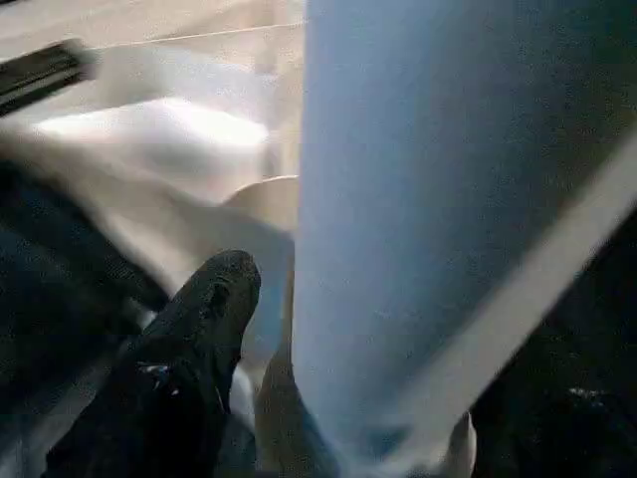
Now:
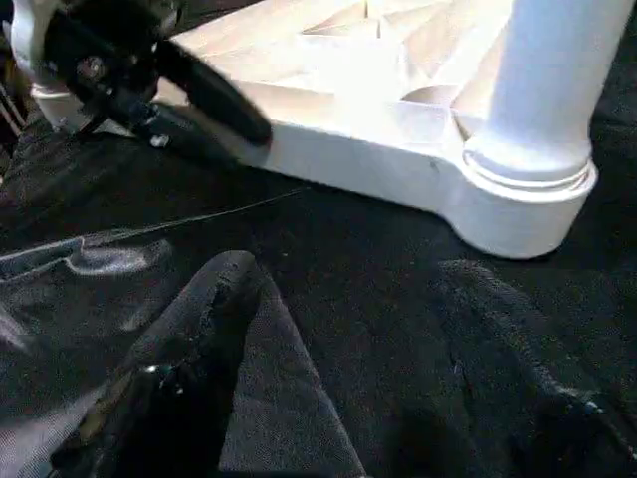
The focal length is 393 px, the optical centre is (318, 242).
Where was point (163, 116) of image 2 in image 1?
out of view
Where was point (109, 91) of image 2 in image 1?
out of view
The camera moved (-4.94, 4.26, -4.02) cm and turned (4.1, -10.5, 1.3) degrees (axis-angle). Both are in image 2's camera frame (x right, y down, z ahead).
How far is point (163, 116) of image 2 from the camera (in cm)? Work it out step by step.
In image 1: out of view, so can't triangulate
Depth ~ 20.4 cm
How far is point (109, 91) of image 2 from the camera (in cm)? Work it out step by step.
In image 1: out of view, so can't triangulate
Depth ~ 20.7 cm
